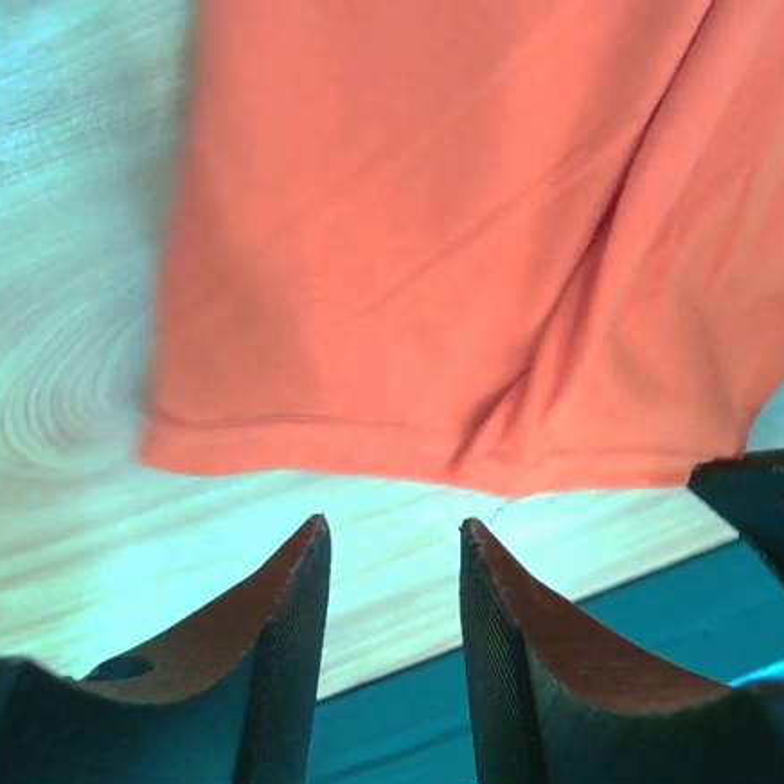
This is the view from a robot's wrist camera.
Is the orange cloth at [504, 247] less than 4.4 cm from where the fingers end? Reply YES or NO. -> NO
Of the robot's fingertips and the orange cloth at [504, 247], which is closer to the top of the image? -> the orange cloth at [504, 247]
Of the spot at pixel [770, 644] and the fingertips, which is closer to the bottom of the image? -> the spot at pixel [770, 644]
